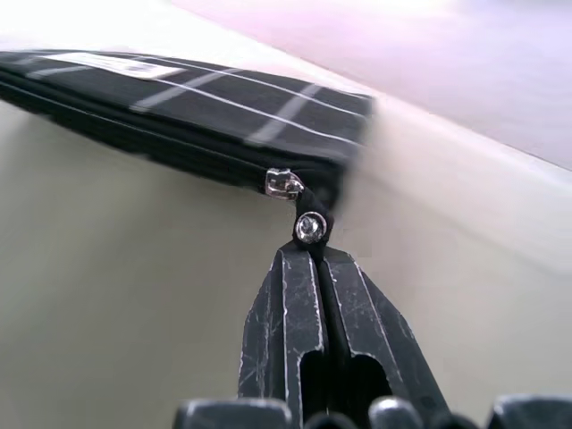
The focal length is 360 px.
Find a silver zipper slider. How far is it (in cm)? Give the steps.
Pixel: (283, 185)
Endpoints: (265, 179), (304, 187)
Span in pixels = √((304 - 265)² + (187 - 179)²) = 40 px
Actual span ≈ 1.1 cm
Distance = focal length × actual span / span in pixels = 360 × 1.1 / 40 = 9.9 cm
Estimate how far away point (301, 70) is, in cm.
22.4
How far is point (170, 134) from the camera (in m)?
0.106
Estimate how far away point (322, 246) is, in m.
0.084
